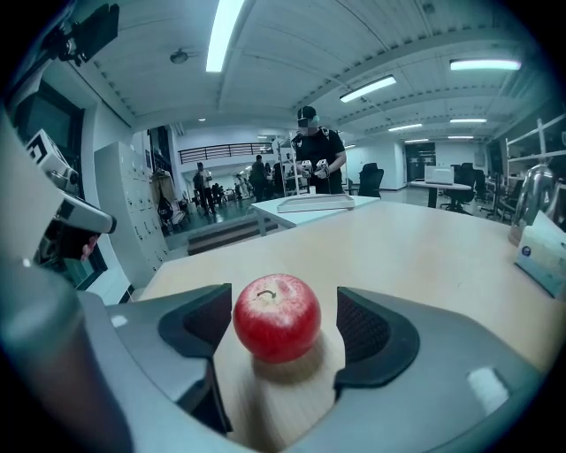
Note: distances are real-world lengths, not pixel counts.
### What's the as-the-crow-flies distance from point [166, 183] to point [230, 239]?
215.2 cm.

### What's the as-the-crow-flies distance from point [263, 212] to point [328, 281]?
70.8 cm.

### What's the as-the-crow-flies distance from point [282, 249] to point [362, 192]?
257.0 cm.

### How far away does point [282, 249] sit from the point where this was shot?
32.3 cm.

